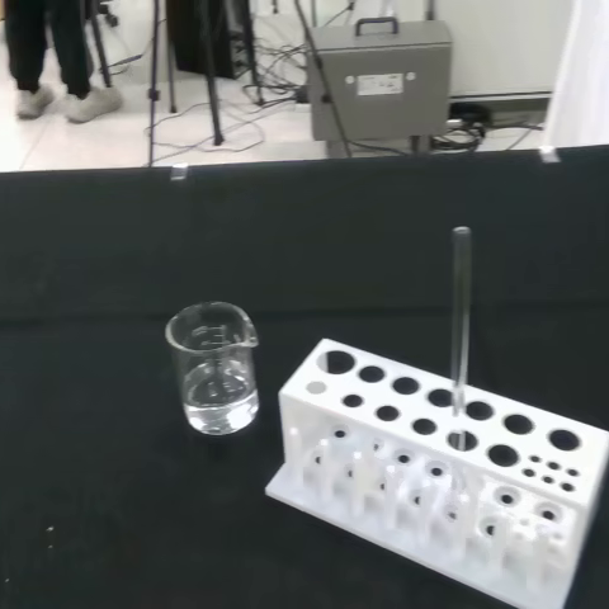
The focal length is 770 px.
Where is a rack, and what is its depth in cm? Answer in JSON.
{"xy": [439, 462], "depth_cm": 54.1}
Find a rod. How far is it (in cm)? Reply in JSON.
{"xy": [458, 331], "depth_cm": 49.5}
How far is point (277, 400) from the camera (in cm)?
70.4
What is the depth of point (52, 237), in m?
0.94
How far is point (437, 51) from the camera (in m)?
2.35
